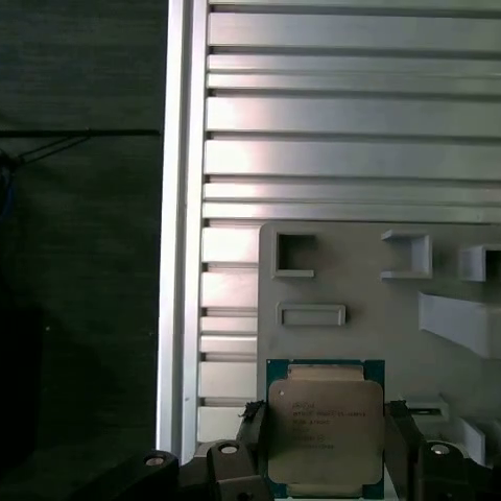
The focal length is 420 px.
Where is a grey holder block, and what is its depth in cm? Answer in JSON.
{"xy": [495, 331], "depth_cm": 22.4}
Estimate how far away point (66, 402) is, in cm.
117.9
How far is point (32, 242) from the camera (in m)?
1.201
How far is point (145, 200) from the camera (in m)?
1.209
